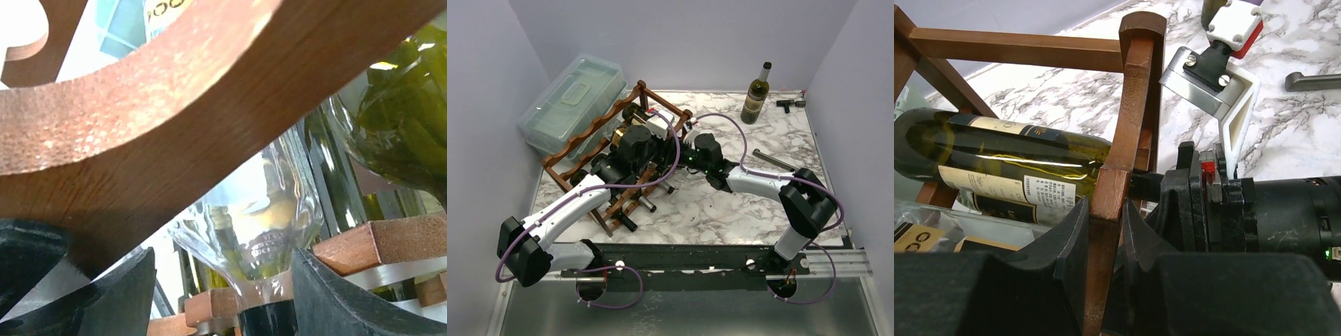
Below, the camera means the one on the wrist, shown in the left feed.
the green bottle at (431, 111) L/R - right
